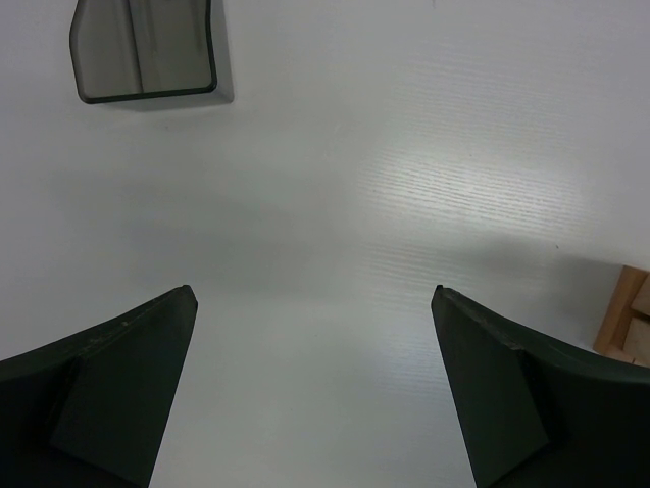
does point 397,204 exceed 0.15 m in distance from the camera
Yes
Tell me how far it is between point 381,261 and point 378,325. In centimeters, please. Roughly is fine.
It comes to 5 cm.
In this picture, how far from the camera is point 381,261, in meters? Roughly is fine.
The depth is 0.31 m.
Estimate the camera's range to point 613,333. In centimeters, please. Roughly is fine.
Around 31 cm.
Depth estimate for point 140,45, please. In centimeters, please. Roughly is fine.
28 cm.
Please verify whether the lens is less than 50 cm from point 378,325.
Yes
